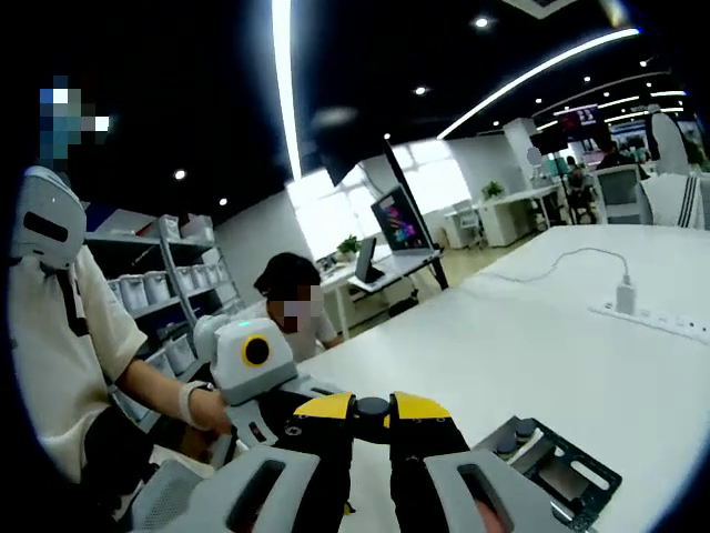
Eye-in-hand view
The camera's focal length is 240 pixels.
### Compare the depth of point x=561, y=291 and point x=388, y=280. Which is farther?
Point x=388, y=280.

### depth from camera for point x=554, y=320
About 0.325 meters from the camera.

### Camera distance of point x=464, y=148?
4.364 meters.

### Could you figure out which of point x=422, y=416 and point x=526, y=197 is farther away?
Point x=526, y=197 is the more distant one.

### From this vantage point, how far off is point x=521, y=414?
0.205 meters from the camera.

### Checking: how far is point x=554, y=320 from point x=388, y=280?
About 0.485 meters apart.

### Distance, point x=464, y=148 to point x=561, y=291?
Just about 5.312 meters.

